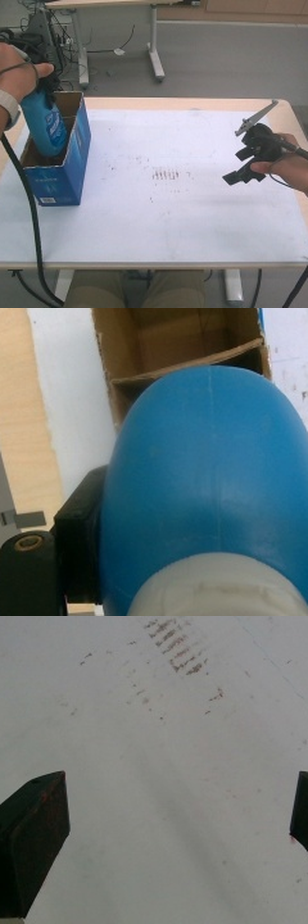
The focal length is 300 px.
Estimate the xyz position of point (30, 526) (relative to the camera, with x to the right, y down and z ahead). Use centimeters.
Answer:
(-17.4, 9.1, 43.0)

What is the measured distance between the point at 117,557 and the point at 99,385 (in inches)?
12.41

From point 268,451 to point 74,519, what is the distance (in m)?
0.051

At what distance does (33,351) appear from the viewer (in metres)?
0.378

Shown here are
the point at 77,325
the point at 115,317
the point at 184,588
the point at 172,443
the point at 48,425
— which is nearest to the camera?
the point at 184,588

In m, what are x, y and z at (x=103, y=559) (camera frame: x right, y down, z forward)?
(-0.013, 0.025, 0.076)

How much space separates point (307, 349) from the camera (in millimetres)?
314

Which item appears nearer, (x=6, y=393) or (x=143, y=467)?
(x=143, y=467)

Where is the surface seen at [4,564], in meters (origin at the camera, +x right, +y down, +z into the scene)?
(-0.031, 0.022, 0.064)

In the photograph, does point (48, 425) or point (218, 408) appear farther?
point (48, 425)

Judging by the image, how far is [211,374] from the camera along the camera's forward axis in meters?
0.086

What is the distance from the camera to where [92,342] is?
13.90 inches

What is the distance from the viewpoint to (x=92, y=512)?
0.258 feet

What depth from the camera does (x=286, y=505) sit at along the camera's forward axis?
68 mm

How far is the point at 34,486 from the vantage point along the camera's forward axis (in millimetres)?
417

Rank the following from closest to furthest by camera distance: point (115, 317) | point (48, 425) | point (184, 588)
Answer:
point (184, 588)
point (115, 317)
point (48, 425)

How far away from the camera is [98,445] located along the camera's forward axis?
14.71 inches

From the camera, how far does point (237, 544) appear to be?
0.208 feet

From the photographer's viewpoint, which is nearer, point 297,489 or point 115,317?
point 297,489

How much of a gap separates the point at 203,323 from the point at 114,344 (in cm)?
14.8

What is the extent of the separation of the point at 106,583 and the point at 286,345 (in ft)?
1.079

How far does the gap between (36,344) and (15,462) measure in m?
0.157
